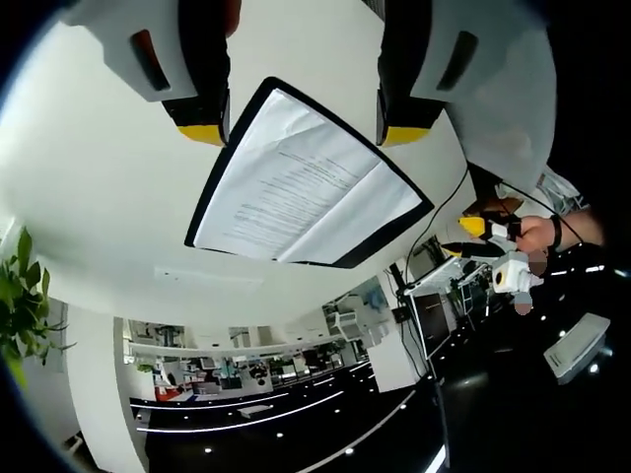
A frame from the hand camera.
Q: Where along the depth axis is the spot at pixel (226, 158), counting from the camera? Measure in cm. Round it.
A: The range from the camera to the spot at pixel (226, 158) is 23 cm.
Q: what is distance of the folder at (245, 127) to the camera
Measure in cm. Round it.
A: Looking through the camera, the folder at (245, 127) is about 20 cm away.
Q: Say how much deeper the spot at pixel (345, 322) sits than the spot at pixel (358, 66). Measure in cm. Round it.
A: Depth-wise, the spot at pixel (345, 322) exceeds the spot at pixel (358, 66) by 295 cm.
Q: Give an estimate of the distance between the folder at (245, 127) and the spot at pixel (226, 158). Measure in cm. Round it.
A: The folder at (245, 127) and the spot at pixel (226, 158) sit about 5 cm from each other.
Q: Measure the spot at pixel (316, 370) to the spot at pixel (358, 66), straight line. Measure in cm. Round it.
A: The 3D distance between the spot at pixel (316, 370) and the spot at pixel (358, 66) comes to 589 cm.
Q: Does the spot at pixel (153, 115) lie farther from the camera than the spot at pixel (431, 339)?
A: No.
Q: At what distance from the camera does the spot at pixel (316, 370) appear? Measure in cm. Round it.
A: Along the camera's viewing axis, the spot at pixel (316, 370) is 462 cm out.
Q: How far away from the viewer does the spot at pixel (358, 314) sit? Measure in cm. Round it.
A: The camera depth at the spot at pixel (358, 314) is 346 cm.
